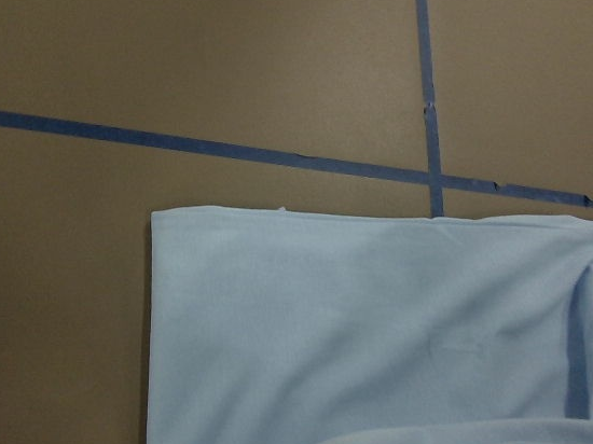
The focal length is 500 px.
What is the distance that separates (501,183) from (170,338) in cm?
26.0

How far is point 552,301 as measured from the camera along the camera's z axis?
1.146ft

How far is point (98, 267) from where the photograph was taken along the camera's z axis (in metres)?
0.287

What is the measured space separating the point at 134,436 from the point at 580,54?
0.456 meters

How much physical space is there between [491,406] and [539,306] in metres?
0.080

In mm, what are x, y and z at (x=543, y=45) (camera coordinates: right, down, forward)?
(209, -149, 433)

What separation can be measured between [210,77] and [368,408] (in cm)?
23.8

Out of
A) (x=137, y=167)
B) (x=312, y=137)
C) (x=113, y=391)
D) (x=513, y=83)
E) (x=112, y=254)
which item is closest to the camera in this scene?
(x=113, y=391)

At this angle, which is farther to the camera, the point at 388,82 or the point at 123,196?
the point at 388,82

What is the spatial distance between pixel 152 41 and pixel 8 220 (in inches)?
5.99

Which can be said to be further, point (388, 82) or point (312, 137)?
point (388, 82)

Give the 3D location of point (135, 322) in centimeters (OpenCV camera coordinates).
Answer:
(-9.2, 5.7, 28.2)

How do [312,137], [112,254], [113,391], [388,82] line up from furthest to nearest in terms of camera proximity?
[388,82] > [312,137] > [112,254] > [113,391]

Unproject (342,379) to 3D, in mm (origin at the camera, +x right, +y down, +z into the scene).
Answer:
(27, 93, 294)

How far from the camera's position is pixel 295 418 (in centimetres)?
28.2

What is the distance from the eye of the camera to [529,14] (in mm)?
441

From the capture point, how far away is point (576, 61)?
1.429 feet

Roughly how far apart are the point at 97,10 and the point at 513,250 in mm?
329

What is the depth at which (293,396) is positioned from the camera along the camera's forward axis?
0.285m

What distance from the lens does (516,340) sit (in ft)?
1.092

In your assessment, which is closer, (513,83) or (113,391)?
(113,391)

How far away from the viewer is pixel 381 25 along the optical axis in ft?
1.304

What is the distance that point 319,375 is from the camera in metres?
0.292
